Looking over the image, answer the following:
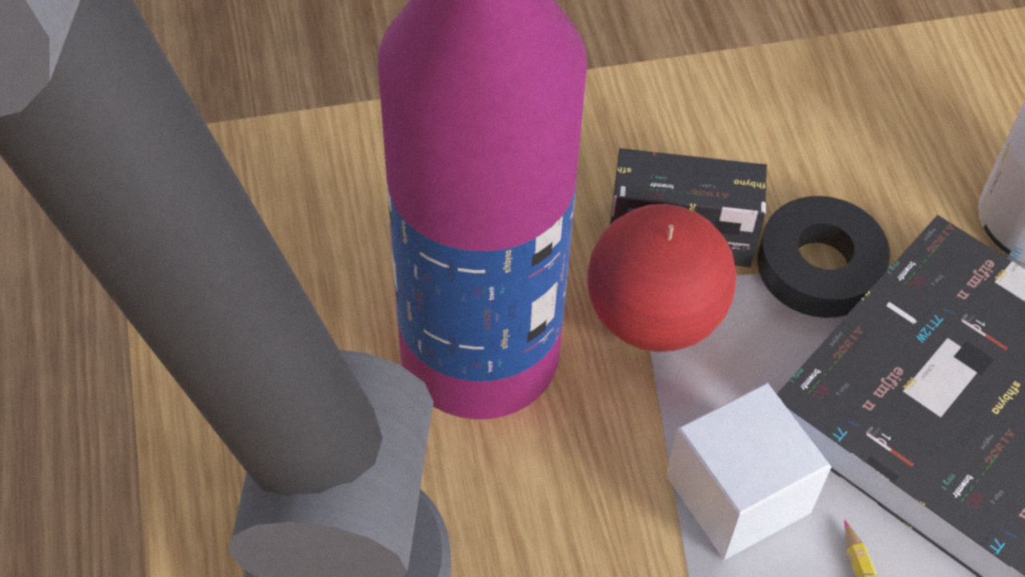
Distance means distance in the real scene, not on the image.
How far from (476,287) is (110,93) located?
0.289 meters

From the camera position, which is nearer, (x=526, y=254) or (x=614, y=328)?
(x=526, y=254)

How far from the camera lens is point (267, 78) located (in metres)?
1.976

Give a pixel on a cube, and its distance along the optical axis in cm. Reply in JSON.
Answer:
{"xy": [746, 470], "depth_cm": 71.6}

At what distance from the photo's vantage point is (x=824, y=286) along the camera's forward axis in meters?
0.820

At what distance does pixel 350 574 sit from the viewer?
2.052ft

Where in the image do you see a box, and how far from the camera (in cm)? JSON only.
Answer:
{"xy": [697, 191], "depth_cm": 81.3}

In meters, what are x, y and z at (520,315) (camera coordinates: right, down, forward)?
(0.004, 0.013, 0.714)

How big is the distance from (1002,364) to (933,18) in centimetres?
138.8

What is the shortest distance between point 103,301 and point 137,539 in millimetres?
318

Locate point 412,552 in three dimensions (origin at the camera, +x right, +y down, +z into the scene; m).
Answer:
(-0.048, 0.126, 0.709)

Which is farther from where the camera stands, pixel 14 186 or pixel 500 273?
pixel 14 186

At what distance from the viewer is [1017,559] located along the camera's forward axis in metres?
0.721

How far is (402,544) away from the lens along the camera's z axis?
61.1 centimetres

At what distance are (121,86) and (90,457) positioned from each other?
1309mm

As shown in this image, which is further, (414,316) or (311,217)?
(311,217)

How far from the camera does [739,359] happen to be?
0.814 m

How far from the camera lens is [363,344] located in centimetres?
81.5

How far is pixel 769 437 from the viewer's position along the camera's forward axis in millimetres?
726
